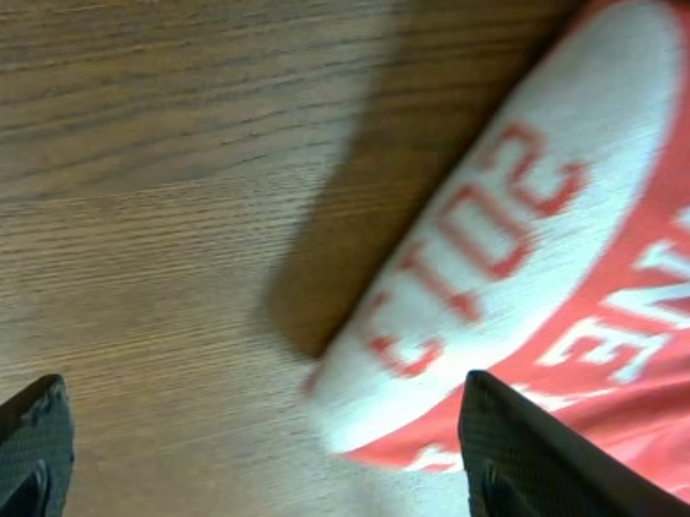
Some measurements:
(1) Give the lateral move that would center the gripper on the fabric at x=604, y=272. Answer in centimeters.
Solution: The TCP must translate sideways to align with the fabric at x=604, y=272, by 9.3 centimeters right.
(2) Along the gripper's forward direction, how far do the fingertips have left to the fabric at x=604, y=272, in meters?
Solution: Only counting the approach direction, the fabric at x=604, y=272 is forward of the fingertip plane by 0.063 meters.
